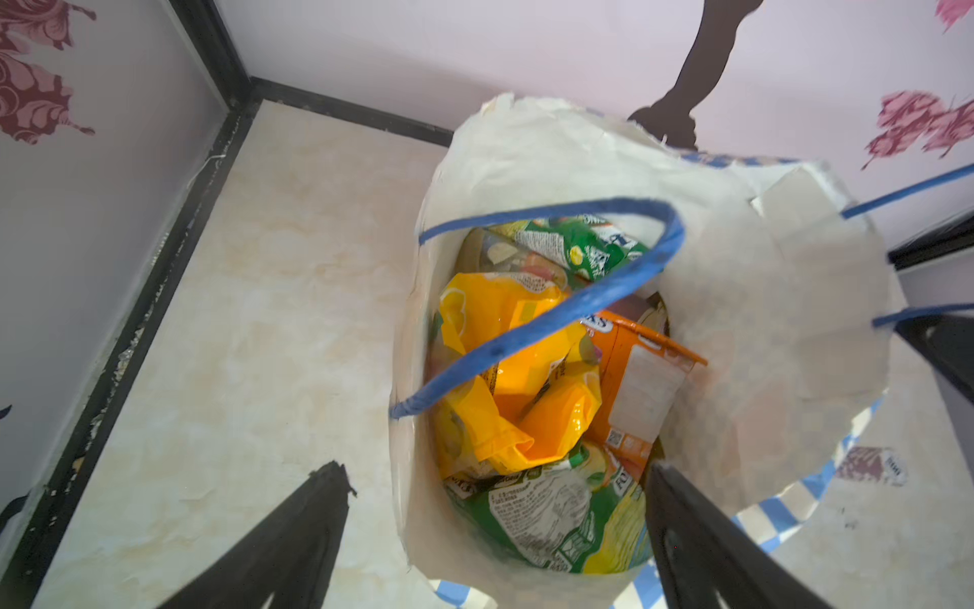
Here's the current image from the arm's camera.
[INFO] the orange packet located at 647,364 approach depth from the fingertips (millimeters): 159
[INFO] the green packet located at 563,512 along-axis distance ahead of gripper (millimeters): 67
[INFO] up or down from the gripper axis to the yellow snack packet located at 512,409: down
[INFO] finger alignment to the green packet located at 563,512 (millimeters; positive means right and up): [45, -120]
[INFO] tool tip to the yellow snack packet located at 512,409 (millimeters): 110
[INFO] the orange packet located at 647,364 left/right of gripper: right
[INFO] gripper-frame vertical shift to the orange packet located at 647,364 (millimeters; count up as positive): -85
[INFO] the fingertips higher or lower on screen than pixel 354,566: higher
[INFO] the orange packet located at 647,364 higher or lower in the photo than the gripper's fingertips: higher
